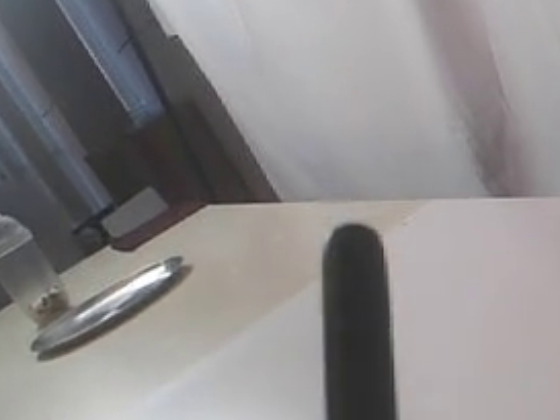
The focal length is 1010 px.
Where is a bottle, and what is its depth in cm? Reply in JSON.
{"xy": [7, 244], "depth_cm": 176.6}
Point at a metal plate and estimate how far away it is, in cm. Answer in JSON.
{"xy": [130, 296], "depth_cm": 157.1}
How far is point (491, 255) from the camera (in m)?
0.812
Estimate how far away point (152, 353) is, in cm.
116.0
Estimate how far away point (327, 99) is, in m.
1.587
